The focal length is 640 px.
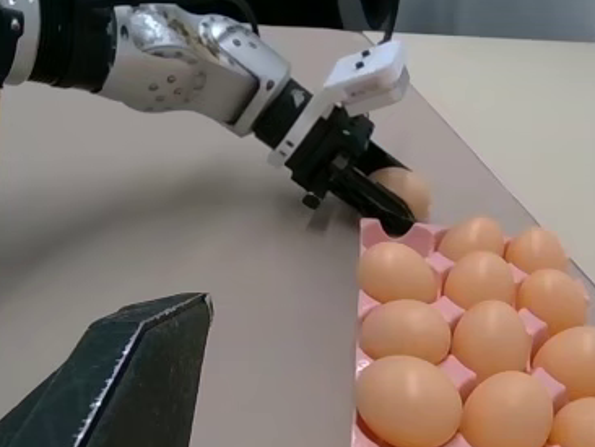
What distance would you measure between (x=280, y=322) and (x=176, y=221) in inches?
4.55

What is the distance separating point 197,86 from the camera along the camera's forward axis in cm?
41.9

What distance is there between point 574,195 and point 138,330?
1.696 feet

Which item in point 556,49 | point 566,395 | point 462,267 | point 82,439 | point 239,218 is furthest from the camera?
point 556,49

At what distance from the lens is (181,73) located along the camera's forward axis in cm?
40.6

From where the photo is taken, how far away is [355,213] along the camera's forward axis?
476 millimetres

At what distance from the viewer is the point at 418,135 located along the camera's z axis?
594mm

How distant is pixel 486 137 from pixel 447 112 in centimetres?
5.7

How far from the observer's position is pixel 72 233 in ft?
1.380

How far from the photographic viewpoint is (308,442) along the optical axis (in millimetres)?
304

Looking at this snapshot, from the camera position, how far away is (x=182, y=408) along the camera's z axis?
3.46 inches

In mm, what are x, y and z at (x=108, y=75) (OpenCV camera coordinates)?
(-106, -83, 385)

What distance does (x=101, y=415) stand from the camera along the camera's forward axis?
6.4 centimetres

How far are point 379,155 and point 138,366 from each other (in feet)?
1.292

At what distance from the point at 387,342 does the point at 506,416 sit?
0.066 meters

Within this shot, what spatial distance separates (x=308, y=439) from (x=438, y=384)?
0.075 metres

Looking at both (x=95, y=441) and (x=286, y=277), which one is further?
(x=286, y=277)

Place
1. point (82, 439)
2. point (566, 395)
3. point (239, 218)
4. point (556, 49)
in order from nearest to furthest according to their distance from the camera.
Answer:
point (82, 439), point (566, 395), point (239, 218), point (556, 49)

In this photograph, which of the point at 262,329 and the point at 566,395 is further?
the point at 262,329

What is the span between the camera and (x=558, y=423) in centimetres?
27.7

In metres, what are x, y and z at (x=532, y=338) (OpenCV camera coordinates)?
(0.126, 0.061, 0.329)

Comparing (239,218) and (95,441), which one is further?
(239,218)

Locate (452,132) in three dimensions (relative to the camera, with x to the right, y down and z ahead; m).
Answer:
(0.147, -0.086, 0.605)
